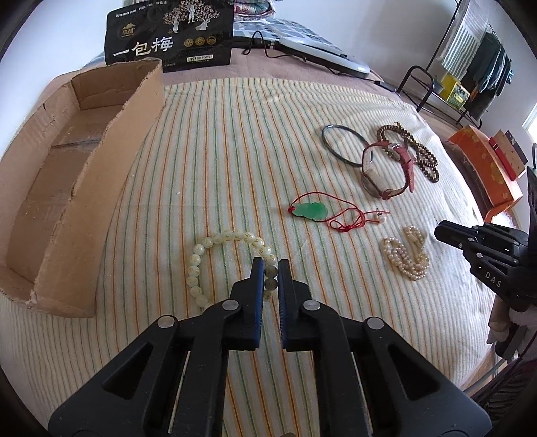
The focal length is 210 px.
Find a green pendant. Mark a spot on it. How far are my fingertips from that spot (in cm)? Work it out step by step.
Where the fingertips would meet: pixel (268, 265), depth ≈ 13.1 cm
Green pendant: pixel (315, 211), depth ≈ 16.8 cm
Forward = object depth − fingertip depth = 16.8 − 13.1 = 3.7 cm
Right of the fingertips ≈ 3.9 cm
Down from the fingertips ≈ -3.5 cm
Total distance = √(forward² + right² + down²) = √(3.7² + 3.9² + (-3.5)²) = 6.4 cm
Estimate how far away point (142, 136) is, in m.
0.17
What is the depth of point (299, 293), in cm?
8.5
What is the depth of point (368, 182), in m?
0.20
